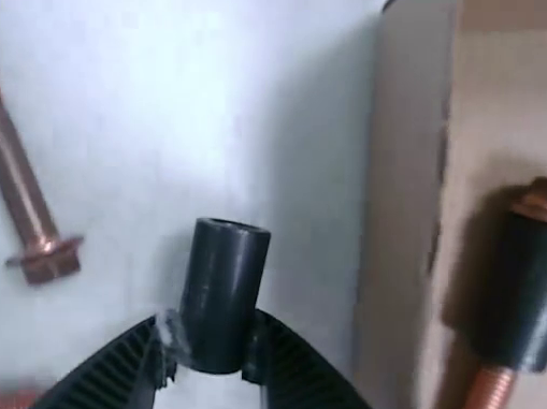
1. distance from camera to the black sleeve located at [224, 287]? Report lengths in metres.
0.114 metres.
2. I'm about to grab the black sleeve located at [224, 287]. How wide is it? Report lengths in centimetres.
1.8 centimetres.
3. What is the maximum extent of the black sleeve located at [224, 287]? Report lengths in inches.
1.5 inches.
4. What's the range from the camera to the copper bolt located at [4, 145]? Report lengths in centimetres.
12.2 centimetres.
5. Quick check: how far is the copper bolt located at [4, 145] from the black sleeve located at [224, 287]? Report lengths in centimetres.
6.5 centimetres.
